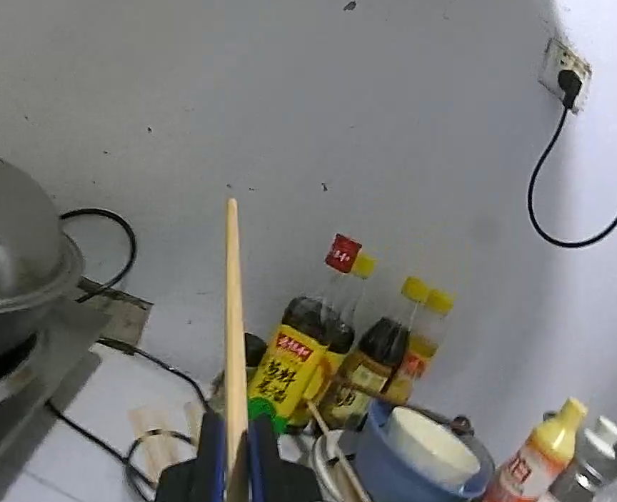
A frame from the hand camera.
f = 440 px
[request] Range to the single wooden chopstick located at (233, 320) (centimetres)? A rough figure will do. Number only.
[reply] 16
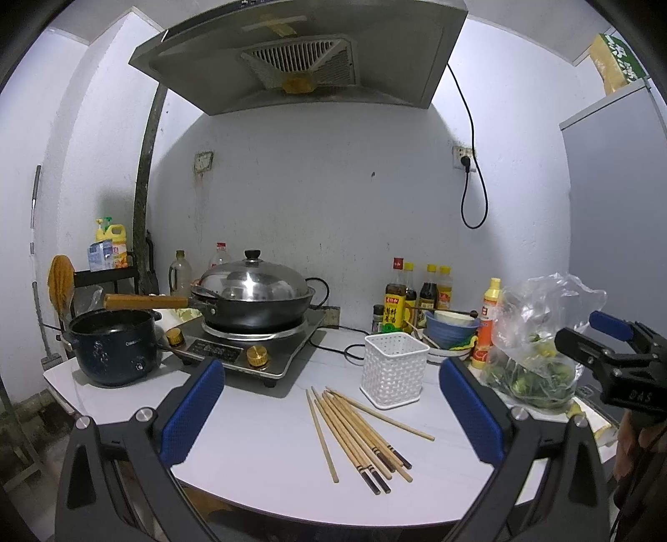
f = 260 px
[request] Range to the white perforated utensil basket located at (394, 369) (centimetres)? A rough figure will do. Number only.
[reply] 41
